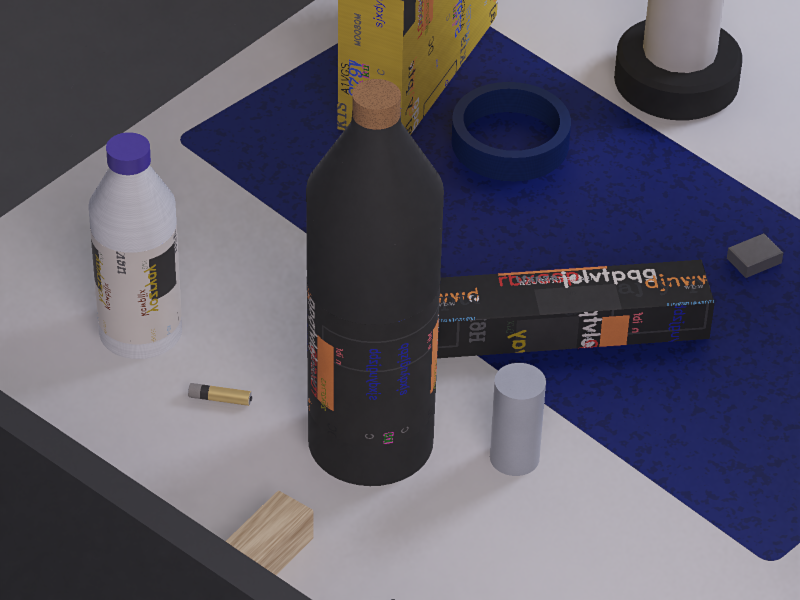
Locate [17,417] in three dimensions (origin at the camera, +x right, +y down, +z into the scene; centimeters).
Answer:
(-21.7, 6.7, 147.7)

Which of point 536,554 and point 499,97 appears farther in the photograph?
point 499,97

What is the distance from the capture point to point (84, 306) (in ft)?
6.290

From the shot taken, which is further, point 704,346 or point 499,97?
point 499,97

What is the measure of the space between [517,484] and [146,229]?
310mm

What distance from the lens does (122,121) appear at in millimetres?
3272

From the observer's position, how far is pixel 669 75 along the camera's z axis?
2.071 meters

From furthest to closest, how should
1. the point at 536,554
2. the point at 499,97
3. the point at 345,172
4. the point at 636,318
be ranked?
the point at 499,97, the point at 636,318, the point at 536,554, the point at 345,172

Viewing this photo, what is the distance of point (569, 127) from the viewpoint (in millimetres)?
2039

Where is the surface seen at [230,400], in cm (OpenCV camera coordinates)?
(-12.0, 7.1, 184.2)

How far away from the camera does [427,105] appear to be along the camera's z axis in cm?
208.1

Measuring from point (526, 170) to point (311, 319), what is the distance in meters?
0.357

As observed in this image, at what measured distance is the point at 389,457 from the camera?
5.829ft

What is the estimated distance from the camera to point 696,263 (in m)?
1.907

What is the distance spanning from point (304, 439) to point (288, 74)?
1.334ft

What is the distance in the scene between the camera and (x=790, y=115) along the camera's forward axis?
209.3 centimetres

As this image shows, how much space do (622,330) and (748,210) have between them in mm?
186
